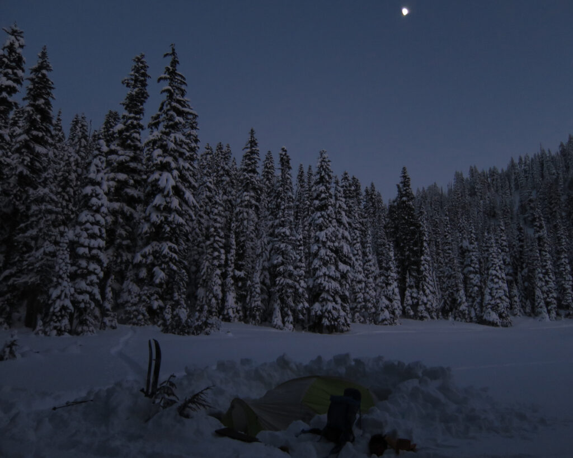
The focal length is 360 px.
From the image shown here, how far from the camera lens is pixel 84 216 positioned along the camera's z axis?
62.8 ft

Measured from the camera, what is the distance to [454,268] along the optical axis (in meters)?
48.2

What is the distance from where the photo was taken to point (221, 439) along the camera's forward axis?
5.64 meters

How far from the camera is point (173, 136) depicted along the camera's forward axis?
2312cm

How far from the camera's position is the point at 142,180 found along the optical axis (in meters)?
25.0

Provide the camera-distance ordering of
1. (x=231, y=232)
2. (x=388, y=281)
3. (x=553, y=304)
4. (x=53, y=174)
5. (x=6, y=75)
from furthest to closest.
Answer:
(x=553, y=304) > (x=388, y=281) > (x=231, y=232) > (x=53, y=174) > (x=6, y=75)

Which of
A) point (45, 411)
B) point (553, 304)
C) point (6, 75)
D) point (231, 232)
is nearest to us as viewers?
point (45, 411)

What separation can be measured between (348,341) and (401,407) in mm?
12999

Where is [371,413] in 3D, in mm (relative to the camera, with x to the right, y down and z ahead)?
(1569, 3394, 6531)

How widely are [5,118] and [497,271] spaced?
164 feet

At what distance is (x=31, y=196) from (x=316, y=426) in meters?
21.7

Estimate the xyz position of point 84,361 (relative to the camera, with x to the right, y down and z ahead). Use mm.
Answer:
(-6253, 4100, 10984)

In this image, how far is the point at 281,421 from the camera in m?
7.40

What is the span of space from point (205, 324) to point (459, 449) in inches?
615

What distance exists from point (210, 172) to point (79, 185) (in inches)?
479

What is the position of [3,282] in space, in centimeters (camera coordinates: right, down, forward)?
(-1625, 305, 2038)

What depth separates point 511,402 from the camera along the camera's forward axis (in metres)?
7.52

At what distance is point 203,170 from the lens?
1599 inches

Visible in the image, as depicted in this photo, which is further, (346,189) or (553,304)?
(553,304)

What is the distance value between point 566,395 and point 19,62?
2968cm

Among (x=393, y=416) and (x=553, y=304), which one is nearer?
(x=393, y=416)

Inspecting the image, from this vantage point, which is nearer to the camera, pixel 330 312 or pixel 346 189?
pixel 330 312

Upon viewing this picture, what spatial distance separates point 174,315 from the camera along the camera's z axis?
1923cm
